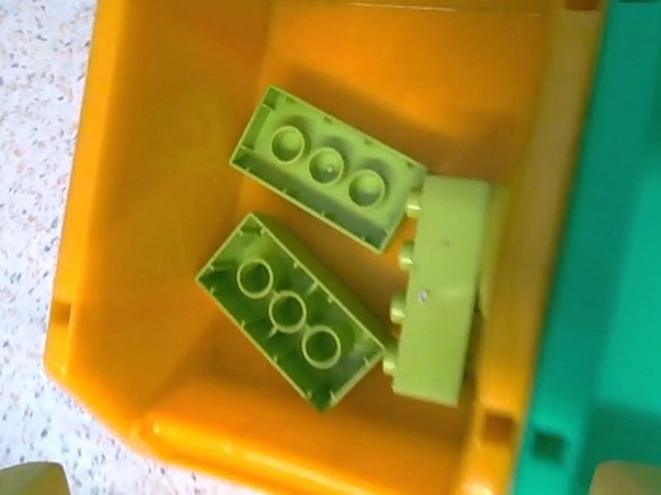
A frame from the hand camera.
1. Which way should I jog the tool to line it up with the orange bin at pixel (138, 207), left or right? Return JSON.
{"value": "left"}
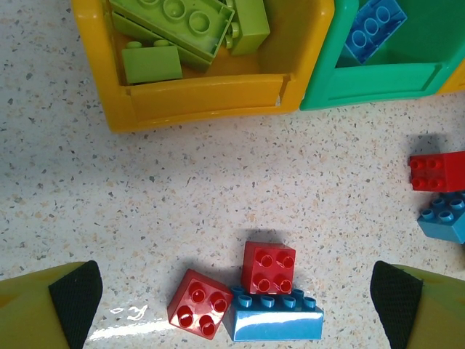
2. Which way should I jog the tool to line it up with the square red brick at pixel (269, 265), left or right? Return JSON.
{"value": "right"}
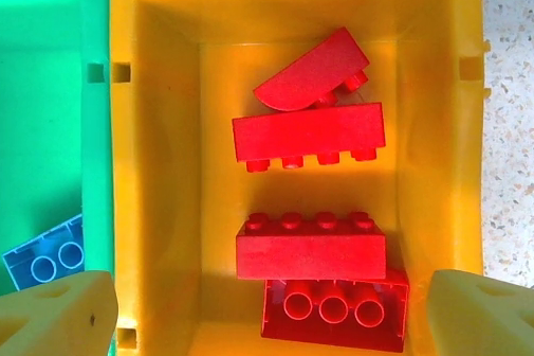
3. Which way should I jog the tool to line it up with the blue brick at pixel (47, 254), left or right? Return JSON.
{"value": "left"}
